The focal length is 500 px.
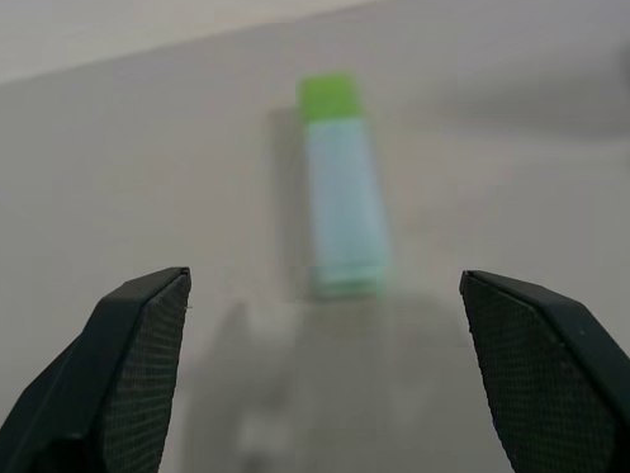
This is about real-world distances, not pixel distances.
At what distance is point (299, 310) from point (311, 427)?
0.122 ft

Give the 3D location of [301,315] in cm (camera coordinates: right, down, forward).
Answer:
(-0.4, 2.4, 15.0)

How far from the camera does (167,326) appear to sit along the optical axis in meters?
0.086

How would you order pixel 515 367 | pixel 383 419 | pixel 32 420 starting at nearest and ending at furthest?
pixel 32 420, pixel 515 367, pixel 383 419

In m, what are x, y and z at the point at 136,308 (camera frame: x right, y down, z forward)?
(-0.027, 0.011, 0.074)

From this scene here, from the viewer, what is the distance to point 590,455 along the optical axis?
0.206 ft

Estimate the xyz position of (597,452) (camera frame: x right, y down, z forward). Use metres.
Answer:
(0.035, 0.027, 0.062)

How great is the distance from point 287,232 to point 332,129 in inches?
2.00

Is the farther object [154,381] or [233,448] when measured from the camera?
[233,448]

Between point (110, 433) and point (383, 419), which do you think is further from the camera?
point (383, 419)

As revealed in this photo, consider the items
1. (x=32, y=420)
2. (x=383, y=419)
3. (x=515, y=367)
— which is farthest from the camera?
(x=383, y=419)

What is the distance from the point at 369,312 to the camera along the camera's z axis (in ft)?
0.480

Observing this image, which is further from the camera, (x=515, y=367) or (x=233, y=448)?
(x=233, y=448)

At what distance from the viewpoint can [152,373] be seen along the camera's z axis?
0.076 metres

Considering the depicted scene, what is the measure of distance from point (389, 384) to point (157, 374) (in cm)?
6.9

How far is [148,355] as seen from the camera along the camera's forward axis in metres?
0.074

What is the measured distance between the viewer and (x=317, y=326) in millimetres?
146

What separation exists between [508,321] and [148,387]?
59 millimetres

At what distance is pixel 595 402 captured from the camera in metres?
0.062

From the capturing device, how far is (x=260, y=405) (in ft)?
0.428

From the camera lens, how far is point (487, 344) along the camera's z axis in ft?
0.303

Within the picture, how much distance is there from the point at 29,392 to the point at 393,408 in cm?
8.7
